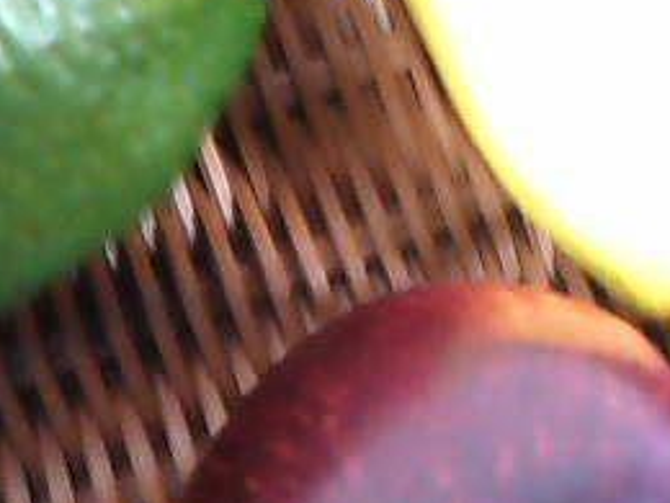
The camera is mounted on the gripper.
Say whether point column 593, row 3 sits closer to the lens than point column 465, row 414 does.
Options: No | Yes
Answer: No
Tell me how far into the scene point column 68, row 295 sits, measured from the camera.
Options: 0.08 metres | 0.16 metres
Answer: 0.16 metres
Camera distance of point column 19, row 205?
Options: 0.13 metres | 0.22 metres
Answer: 0.13 metres
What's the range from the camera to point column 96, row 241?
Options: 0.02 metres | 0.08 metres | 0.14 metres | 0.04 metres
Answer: 0.14 metres
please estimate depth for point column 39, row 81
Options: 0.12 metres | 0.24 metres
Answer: 0.12 metres
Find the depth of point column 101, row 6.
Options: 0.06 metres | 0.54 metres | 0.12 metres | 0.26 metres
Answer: 0.12 metres
